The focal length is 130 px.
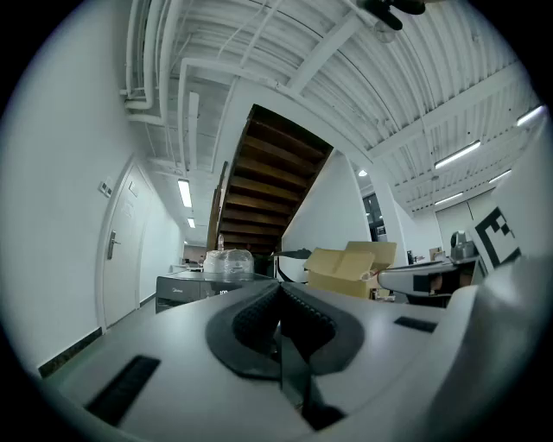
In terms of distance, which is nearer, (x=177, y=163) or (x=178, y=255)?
(x=177, y=163)

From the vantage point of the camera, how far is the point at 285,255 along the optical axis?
5.436 feet

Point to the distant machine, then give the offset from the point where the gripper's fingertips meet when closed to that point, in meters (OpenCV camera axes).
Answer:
(183, 289), offset (-0.412, 0.247, 0.338)

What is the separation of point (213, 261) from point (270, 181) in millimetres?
1319

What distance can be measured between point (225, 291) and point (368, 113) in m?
2.35

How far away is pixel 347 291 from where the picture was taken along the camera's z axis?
0.74 metres

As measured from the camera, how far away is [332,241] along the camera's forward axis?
1694mm

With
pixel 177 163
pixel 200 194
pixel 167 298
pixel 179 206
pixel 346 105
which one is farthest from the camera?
pixel 179 206

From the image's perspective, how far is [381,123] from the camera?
1303 mm

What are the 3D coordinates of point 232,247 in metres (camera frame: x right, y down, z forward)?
(-0.869, 0.526, 2.360)

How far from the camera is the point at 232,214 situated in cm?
198.9

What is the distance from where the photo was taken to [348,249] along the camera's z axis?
1.38 m

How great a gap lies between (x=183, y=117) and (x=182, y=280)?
164.9 cm

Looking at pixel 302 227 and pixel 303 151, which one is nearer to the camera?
pixel 303 151

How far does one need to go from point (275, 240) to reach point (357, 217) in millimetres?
1746

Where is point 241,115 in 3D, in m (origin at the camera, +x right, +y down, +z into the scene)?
(-0.390, -1.117, 1.148)

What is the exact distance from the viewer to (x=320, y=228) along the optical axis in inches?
74.16

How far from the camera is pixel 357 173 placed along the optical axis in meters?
2.51
